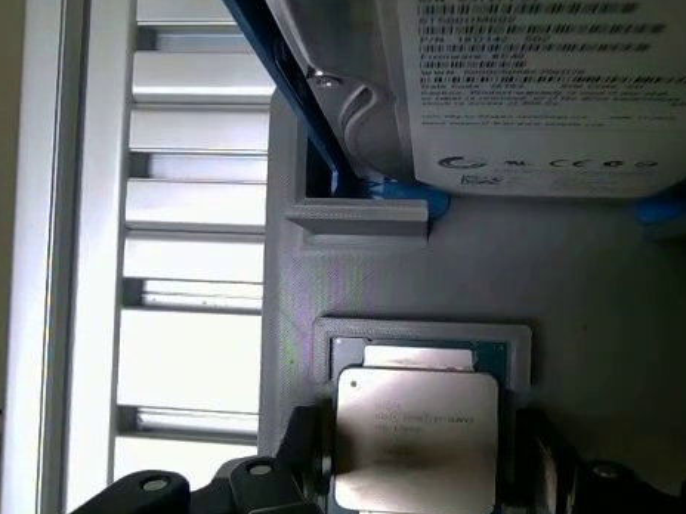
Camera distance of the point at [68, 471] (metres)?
0.182 metres
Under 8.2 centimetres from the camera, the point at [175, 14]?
No
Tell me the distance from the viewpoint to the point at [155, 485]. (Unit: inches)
3.8 inches
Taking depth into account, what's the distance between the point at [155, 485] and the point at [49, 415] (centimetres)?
10.5 centimetres
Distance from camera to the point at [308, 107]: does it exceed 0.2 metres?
No
